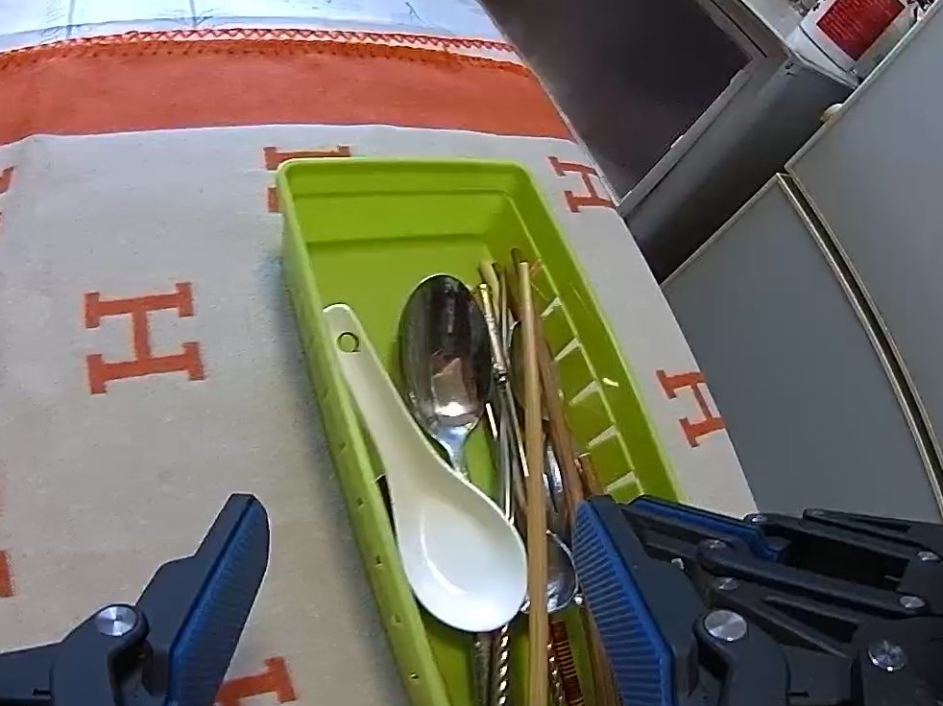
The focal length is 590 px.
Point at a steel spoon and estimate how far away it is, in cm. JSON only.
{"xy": [446, 351], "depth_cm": 22.3}
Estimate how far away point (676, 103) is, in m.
0.590
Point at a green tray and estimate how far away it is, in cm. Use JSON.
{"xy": [398, 169], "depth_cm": 23.8}
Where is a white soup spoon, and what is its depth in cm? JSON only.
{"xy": [446, 533], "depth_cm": 20.1}
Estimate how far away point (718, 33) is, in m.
0.510
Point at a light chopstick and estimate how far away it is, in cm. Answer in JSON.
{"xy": [537, 572], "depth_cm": 19.1}
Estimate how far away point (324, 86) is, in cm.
31.5
